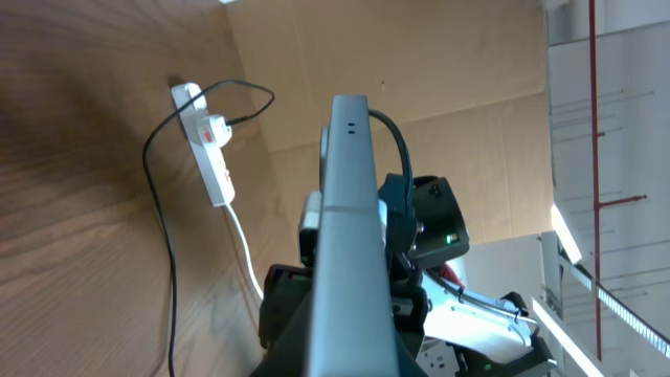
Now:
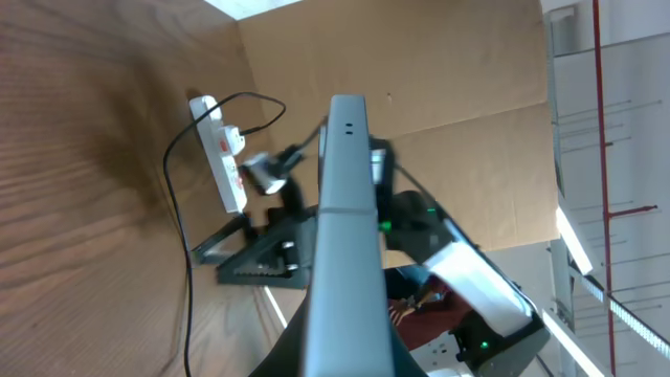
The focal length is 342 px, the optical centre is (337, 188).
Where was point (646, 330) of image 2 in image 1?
[632, 317]
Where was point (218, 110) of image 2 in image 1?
[202, 98]
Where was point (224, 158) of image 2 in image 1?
[209, 149]
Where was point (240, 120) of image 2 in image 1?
[226, 109]
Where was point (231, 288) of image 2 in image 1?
[218, 285]
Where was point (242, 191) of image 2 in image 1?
[229, 183]
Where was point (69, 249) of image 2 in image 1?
[31, 253]
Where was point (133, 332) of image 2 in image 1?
[108, 339]
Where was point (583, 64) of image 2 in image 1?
[578, 53]
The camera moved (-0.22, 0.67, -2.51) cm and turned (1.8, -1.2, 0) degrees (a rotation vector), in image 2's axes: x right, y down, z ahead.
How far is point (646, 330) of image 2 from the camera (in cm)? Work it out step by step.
In image 1: (632, 317)
Lens distortion: small
With the camera's turn undone = (632, 317) rotated by (-1.8, 1.2, 0) degrees = (649, 332)
Shift in x = 649 - 646 = 3 px, too small to triangulate
Depth ≈ 260.3 cm
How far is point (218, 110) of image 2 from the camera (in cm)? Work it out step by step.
In image 1: (202, 98)
Lens distortion: small
With the camera's turn undone = (202, 98) rotated by (-1.8, 1.2, 0) degrees = (211, 110)
Shift in x = 211 - 218 = -7 px, too small to triangulate
Depth ≈ 59.8 cm
